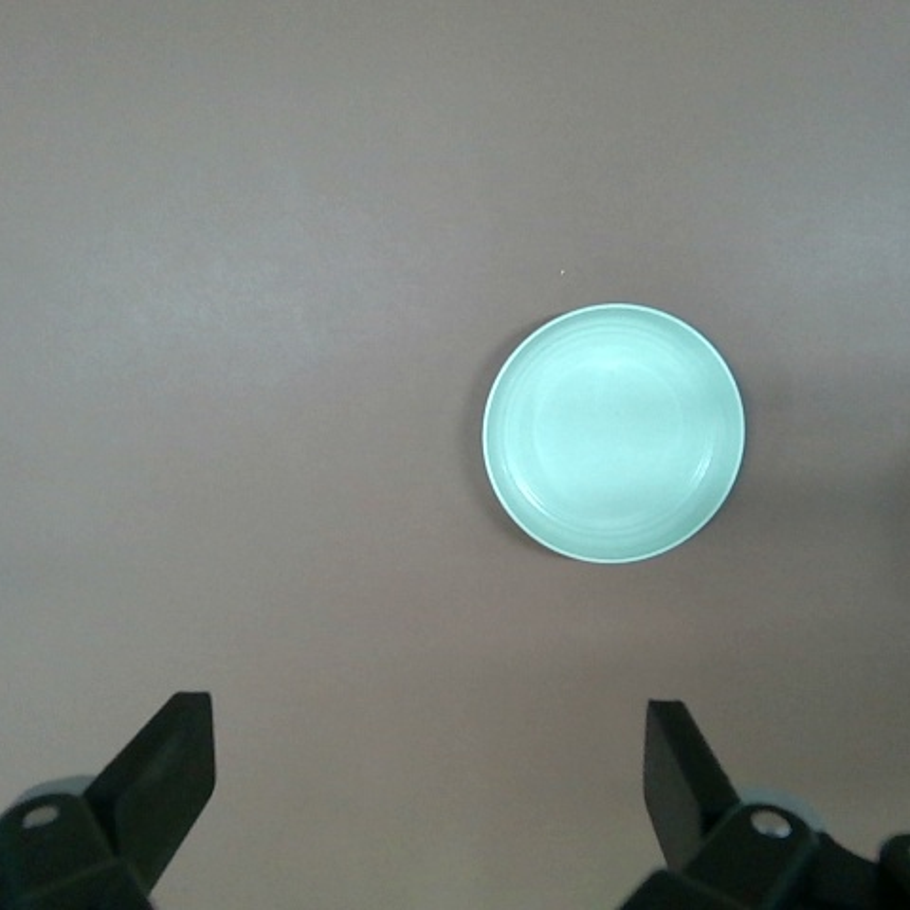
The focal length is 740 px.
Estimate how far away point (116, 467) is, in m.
0.56
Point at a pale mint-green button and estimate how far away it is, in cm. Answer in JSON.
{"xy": [615, 412], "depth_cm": 53.5}
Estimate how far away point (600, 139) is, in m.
0.51
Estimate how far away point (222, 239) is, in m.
0.53
